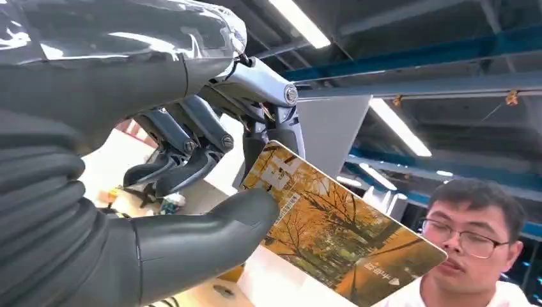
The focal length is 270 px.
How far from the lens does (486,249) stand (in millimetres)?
438

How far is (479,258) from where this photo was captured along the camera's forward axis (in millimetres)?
442

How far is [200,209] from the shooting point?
109.1cm
